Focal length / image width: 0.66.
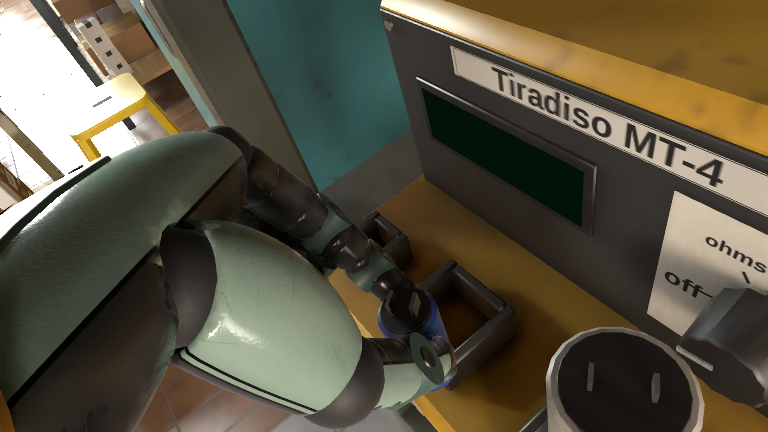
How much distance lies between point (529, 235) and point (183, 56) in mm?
183

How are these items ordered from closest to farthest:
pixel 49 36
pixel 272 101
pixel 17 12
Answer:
pixel 272 101
pixel 49 36
pixel 17 12

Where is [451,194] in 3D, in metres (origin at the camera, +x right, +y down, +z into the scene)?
(0.038, -0.012, 0.287)

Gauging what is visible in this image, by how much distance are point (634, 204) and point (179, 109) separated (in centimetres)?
277.2

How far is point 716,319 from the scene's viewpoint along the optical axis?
0.147 meters

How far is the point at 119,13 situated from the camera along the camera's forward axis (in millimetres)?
3081

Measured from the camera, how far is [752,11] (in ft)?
0.489

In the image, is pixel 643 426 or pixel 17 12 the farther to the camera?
pixel 17 12

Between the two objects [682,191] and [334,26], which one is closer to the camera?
[682,191]

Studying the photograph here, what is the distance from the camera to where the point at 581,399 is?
0.127 meters

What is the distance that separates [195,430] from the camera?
1398 mm

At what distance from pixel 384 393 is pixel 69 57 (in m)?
4.209

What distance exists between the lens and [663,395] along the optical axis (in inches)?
4.83

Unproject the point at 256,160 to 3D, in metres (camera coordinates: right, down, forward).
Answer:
(-0.030, -0.013, 0.122)

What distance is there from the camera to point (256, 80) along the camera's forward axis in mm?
262

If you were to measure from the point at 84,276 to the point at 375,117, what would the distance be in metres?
0.915

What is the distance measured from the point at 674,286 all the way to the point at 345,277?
15.2 centimetres

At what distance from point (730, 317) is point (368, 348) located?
11.0 cm

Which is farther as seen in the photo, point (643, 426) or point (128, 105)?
point (128, 105)

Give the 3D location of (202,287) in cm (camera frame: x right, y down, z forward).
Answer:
(-2.6, 1.0, 7.5)

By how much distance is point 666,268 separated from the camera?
175 mm

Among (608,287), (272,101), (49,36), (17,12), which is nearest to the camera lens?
(608,287)

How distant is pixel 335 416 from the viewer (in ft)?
0.310
